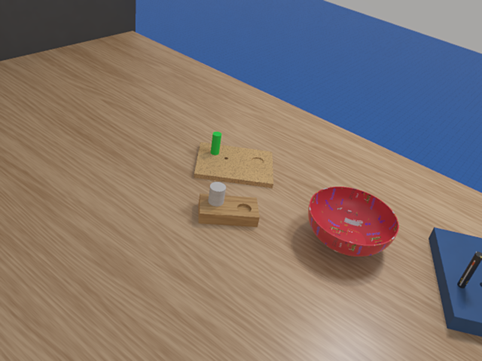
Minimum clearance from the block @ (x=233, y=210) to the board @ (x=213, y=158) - 2.6 inches
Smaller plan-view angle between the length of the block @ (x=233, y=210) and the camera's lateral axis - 4 degrees
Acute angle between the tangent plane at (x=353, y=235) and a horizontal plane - 0 degrees
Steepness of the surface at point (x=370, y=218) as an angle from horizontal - 48 degrees
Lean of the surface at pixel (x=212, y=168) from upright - 90 degrees
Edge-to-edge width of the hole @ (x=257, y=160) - 1.0 inches
